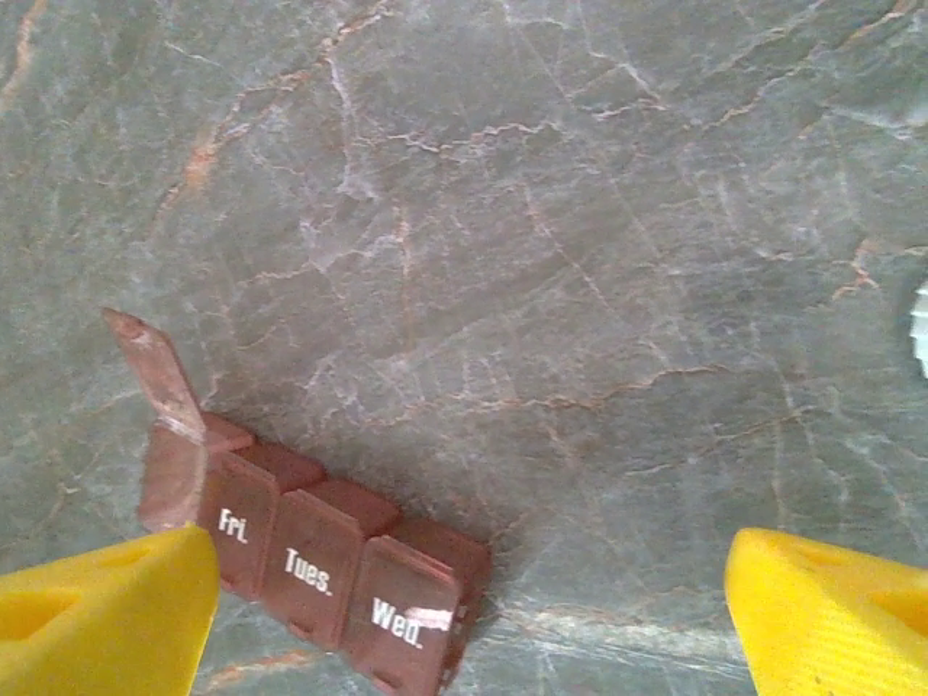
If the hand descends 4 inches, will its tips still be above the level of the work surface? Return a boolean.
False.

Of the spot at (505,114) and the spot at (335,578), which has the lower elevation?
spot at (505,114)

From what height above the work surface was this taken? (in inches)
5.4

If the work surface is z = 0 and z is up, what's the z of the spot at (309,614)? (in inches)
0.9

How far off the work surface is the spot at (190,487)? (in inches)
0.7

